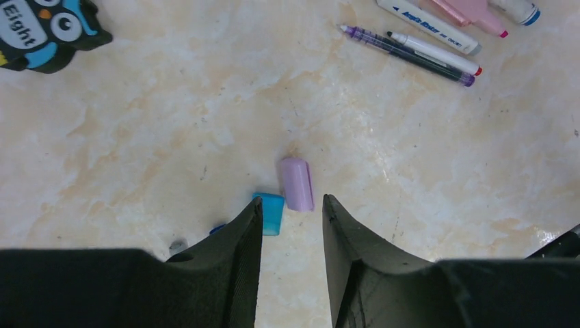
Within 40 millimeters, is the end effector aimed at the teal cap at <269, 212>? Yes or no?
No.
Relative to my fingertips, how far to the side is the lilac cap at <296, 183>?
Right 1 millimeter.
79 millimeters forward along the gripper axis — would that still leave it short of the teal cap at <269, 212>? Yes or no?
No.
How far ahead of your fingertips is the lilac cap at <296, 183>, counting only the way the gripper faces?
Approximately 51 millimeters.
